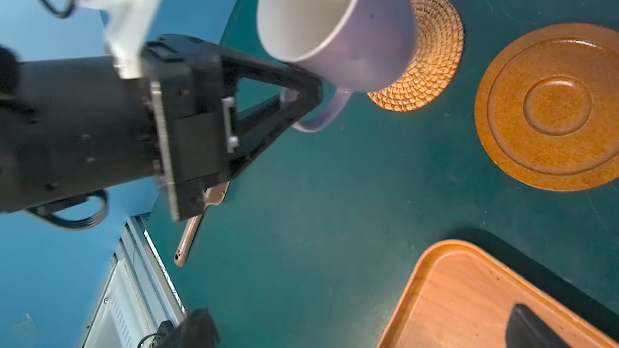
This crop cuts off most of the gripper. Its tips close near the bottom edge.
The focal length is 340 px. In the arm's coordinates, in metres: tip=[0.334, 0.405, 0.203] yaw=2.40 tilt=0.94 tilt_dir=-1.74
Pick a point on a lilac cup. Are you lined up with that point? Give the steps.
Lilac cup: pixel (354, 31)
Where the gripper would land if lowered straight down: (503, 273)
Gap right in the image ≈ -0.030 m
Gap up in the image ≈ 0.122 m
Image right, in the arm's axes = (cos(yaw), sin(yaw)) = (cos(2.40), sin(2.40)) = (-0.737, 0.675)
Image up, in the arm's axes = (-sin(yaw), cos(yaw)) = (-0.675, -0.737)
Move = gap right · image right + gap up · image up = -0.030 · (-0.737, 0.675) + 0.122 · (-0.675, -0.737) = (-0.060, -0.110) m
Target = tip + move = (0.334, 0.405) + (-0.060, -0.110) = (0.274, 0.295) m
Length of the move = √((-0.060)² + (-0.110)²) = 0.125 m
Lined up (within 0.02 m)? 0.125 ≥ 0.02, so no
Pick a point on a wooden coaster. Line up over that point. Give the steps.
Wooden coaster: pixel (568, 113)
Where the gripper would land if lowered straight down: (503, 273)
Gap right in the image ≈ 0.055 m
Gap up in the image ≈ 0.097 m
Image right, in the arm's axes = (cos(yaw), sin(yaw)) = (cos(2.40), sin(2.40)) = (-0.737, 0.675)
Image up, in the arm's axes = (-sin(yaw), cos(yaw)) = (-0.675, -0.737)
Move = gap right · image right + gap up · image up = 0.055 · (-0.737, 0.675) + 0.097 · (-0.675, -0.737) = (-0.106, -0.034) m
Target = tip + move = (0.334, 0.405) + (-0.106, -0.034) = (0.228, 0.371) m
Length of the move = √((-0.106)² + (-0.034)²) = 0.111 m
Lined up to begin with (within 0.02 m)? 0.111 ≥ 0.02, so no
